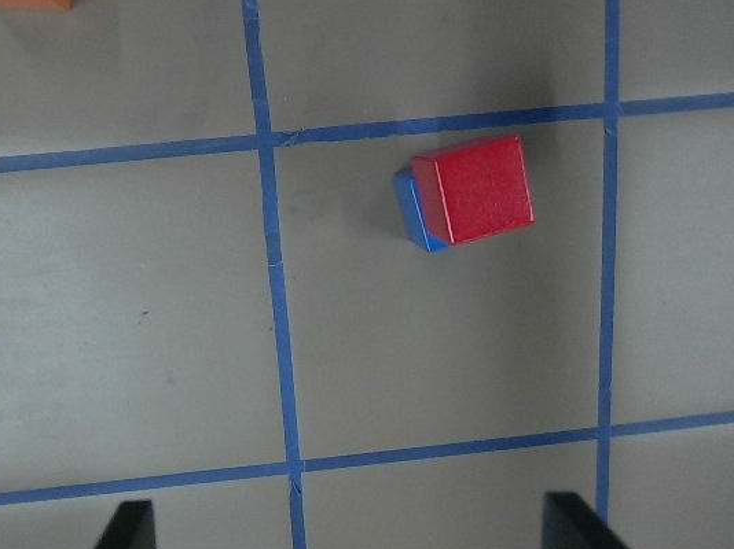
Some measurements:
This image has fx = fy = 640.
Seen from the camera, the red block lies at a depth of 351 millimetres.
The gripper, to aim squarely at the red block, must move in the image up.
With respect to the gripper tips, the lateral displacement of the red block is 85 millimetres to the right.
